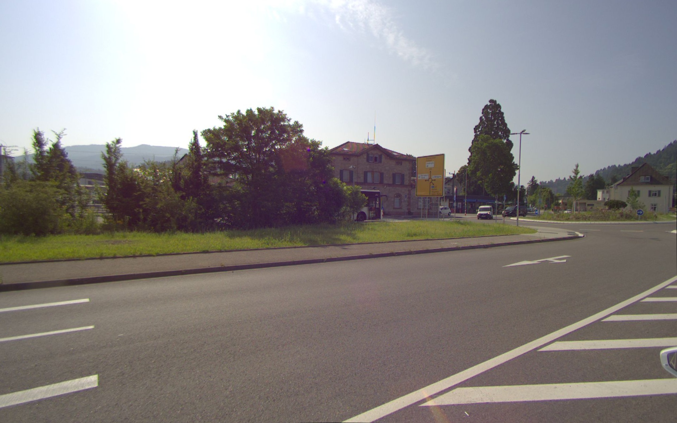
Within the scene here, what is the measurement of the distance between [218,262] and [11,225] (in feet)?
27.8

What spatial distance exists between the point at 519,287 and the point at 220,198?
1524 centimetres

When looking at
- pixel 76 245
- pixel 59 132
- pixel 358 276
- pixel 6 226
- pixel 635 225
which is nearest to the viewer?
pixel 358 276

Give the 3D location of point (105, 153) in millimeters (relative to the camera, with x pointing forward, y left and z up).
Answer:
(16515, 11192, 2784)

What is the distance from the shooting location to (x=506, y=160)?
256 feet

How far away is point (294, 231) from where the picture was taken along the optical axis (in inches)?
587

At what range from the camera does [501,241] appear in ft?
56.8

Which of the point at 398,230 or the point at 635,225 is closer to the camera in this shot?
the point at 398,230

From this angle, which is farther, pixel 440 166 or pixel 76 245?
pixel 440 166

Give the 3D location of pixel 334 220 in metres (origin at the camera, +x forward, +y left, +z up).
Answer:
(24.62, 0.51, -0.43)

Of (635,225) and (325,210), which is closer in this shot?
(325,210)

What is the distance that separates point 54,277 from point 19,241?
15.2 ft

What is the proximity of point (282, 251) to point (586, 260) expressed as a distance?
31.9 feet

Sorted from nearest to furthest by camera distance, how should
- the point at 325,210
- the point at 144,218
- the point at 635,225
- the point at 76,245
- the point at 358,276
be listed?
the point at 358,276, the point at 76,245, the point at 144,218, the point at 325,210, the point at 635,225

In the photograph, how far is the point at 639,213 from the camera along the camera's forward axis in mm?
40925

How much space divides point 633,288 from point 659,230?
25.3m

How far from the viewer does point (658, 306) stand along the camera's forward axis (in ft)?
18.7

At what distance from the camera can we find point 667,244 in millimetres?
16701

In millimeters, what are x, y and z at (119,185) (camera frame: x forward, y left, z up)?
(15702, 10012, 1224)

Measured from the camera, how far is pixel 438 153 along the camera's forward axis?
1203 inches

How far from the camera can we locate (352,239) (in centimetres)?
1403

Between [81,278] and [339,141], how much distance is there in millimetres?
48392

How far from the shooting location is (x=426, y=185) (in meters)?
31.6
